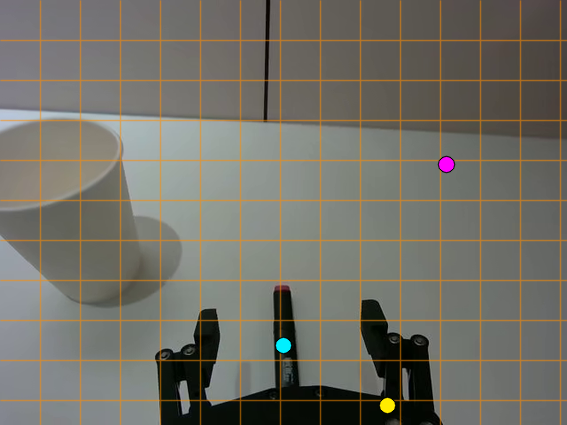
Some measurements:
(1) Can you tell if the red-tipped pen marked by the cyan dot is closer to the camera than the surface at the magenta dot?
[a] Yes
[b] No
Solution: [a] Yes
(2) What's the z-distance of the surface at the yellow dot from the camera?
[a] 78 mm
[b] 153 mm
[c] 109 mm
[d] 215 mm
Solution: [c] 109 mm
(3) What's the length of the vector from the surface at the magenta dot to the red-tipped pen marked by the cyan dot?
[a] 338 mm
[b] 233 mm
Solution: [a] 338 mm
